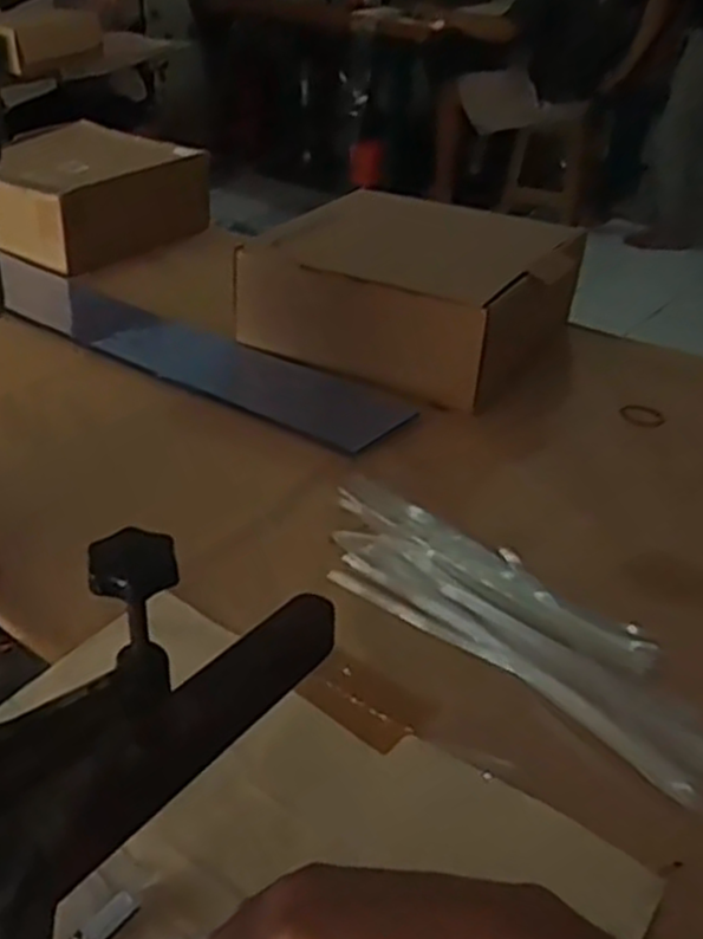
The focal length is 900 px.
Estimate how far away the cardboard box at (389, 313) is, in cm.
89.0
